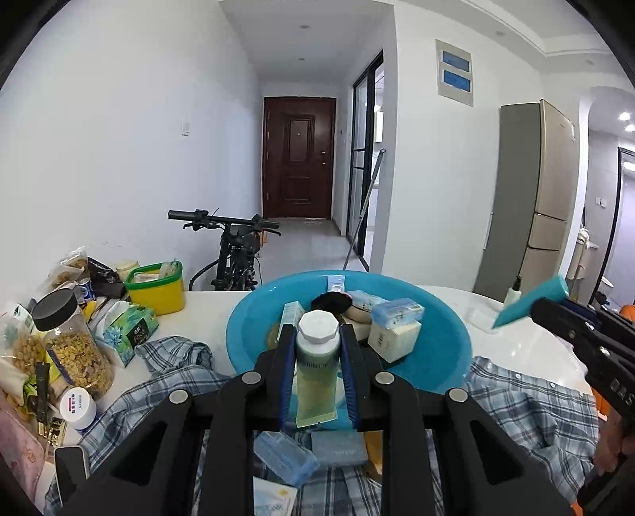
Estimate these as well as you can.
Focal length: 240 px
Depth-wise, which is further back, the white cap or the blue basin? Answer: The blue basin is the farther one.
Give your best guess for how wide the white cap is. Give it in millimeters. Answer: It's about 16mm across.
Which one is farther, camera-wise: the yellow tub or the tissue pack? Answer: I think the yellow tub.
